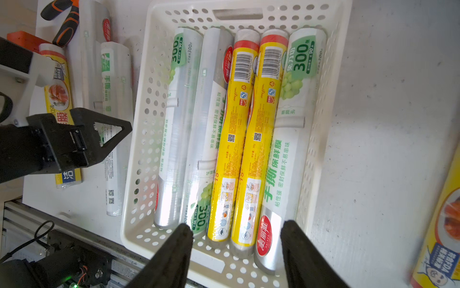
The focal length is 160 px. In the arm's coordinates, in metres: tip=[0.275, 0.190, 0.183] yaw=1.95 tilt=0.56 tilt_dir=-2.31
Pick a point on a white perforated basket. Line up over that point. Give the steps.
White perforated basket: pixel (216, 269)
Going straight down, the gripper lands at: (261, 184)
Offset right in the image ~ -0.058 m
Offset up in the image ~ -0.104 m
Image right, in the arm's axes = (cos(yaw), sin(yaw)) = (cos(1.95), sin(1.95)) = (-0.370, 0.929)
Image up, in the arm's axes = (-sin(yaw), cos(yaw)) = (-0.929, -0.370)
Move = offset right * image right + offset up * image up = -0.058 * (-0.370, 0.929) + (-0.104) * (-0.929, -0.370) = (0.118, -0.015) m
New position = tip + move = (0.275, 0.190) + (0.118, -0.015) = (0.393, 0.175) m
Length of the move = sqrt(0.118**2 + (-0.015)**2) = 0.119 m
Lined up already (within 0.02 m)? 0.119 >= 0.02, so no
